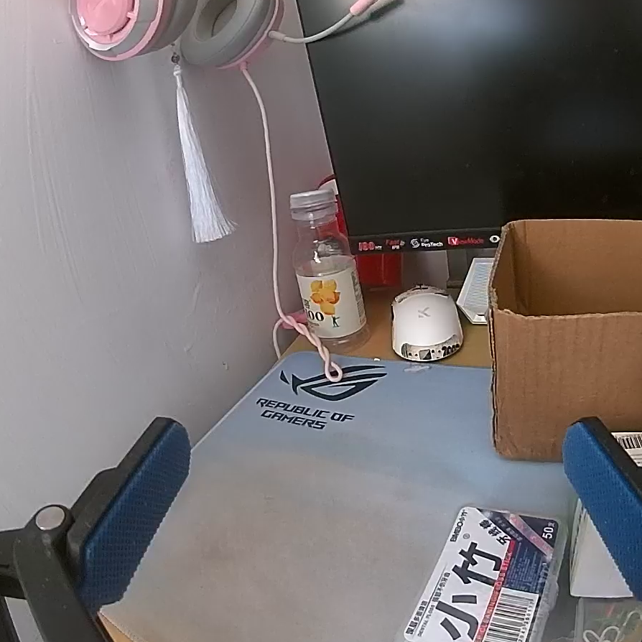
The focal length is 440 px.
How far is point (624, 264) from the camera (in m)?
0.310
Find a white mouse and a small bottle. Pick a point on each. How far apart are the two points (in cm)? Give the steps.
White mouse: at (425, 317), depth ≈ 38.2 cm
Small bottle: at (321, 259), depth ≈ 38.6 cm
Offset in the image plane ≈ 10.4 cm
Depth offset = 38.6 − 38.2 = 0.4 cm
Straight-line distance = √(offset in the image plane² + depth offset²) = √(10.4² + 0.4²) = 10.4 cm
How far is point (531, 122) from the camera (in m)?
0.292
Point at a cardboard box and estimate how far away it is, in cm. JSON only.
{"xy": [625, 324], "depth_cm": 18.0}
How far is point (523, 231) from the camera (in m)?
0.330
